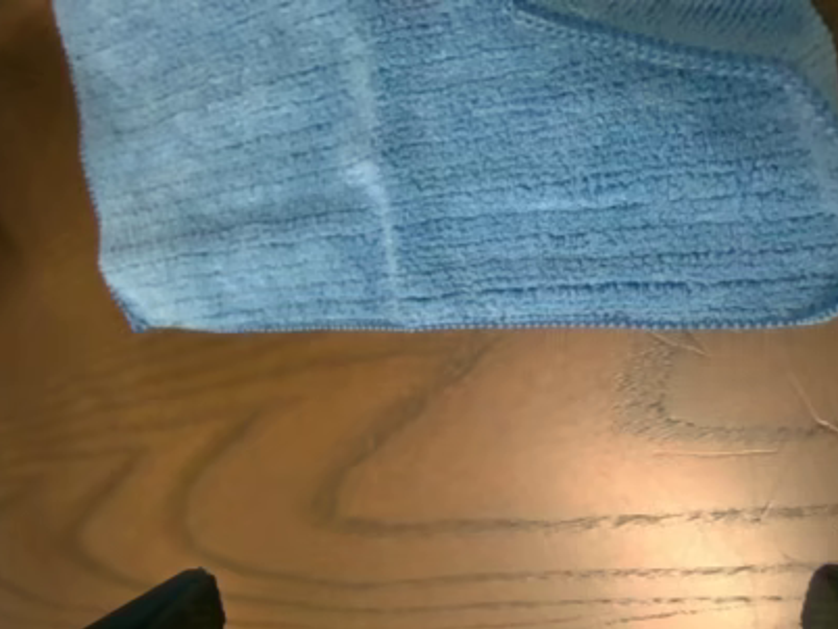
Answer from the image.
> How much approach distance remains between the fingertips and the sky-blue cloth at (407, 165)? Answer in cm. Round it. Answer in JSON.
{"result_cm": 14}
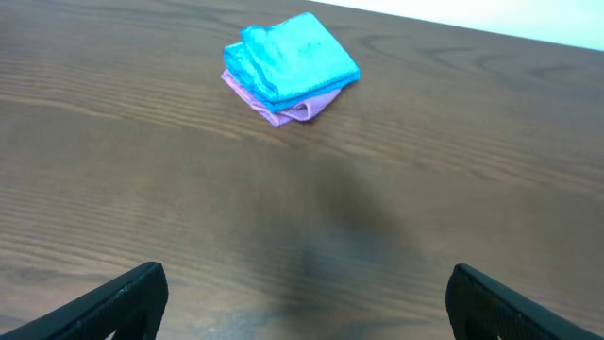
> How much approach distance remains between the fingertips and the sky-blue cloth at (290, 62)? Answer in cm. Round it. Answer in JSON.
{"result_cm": 34}
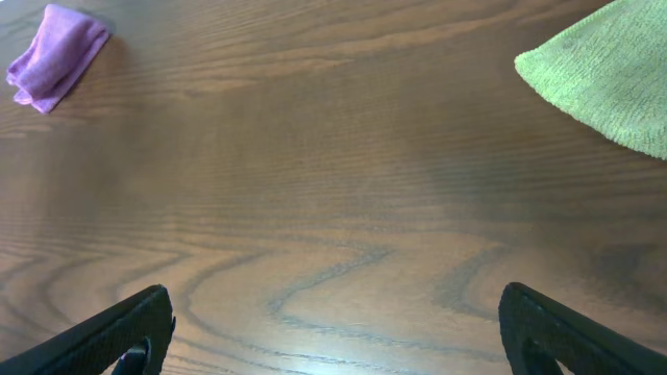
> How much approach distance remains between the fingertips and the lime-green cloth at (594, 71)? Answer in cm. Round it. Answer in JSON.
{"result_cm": 16}
